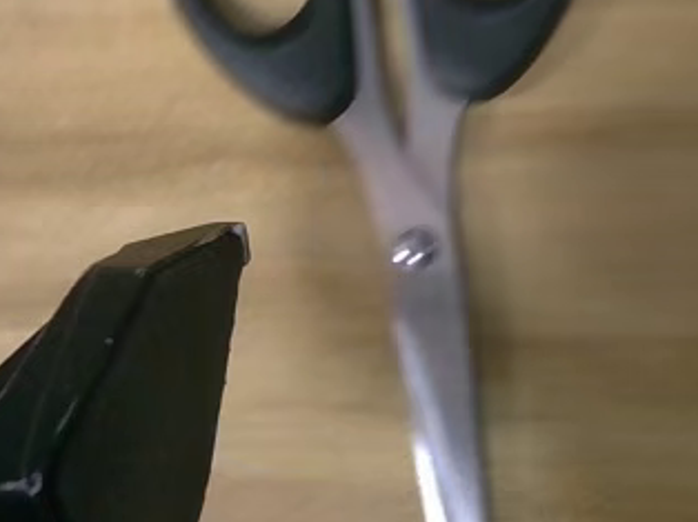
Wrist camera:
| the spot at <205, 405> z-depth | 9.3 centimetres |
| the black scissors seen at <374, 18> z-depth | 13.2 centimetres |
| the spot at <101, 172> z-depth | 14.1 centimetres |
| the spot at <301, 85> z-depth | 13.3 centimetres |
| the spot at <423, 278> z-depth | 12.9 centimetres |
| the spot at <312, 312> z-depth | 13.3 centimetres |
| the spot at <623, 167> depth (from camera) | 12.5 centimetres |
